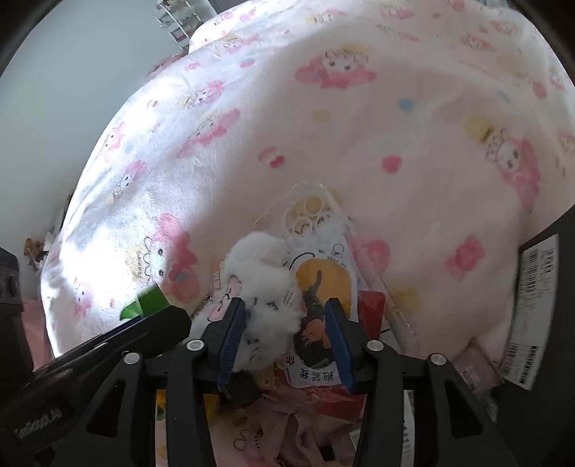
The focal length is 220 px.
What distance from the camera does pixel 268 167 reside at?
0.186 m

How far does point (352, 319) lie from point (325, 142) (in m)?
0.144

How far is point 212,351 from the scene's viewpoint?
74mm

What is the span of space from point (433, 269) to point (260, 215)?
0.134 metres

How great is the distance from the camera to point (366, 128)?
0.536 feet

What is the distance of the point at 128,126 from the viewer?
11.98 inches

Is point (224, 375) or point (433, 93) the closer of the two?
point (224, 375)

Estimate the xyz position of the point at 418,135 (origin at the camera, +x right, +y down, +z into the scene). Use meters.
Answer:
(0.112, -0.092, 0.144)

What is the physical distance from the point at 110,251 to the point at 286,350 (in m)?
0.247

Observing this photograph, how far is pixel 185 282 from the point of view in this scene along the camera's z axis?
0.184m

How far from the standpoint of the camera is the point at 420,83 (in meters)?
0.147

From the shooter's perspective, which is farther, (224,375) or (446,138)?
(446,138)

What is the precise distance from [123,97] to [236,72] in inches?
70.89

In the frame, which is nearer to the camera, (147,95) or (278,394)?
(278,394)

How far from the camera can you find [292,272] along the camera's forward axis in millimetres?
145

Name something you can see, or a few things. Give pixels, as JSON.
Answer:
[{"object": "clear phone case", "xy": [316, 230]}]

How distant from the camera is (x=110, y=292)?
21.1cm

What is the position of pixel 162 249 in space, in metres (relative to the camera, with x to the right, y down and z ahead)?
(-0.122, 0.004, 0.196)
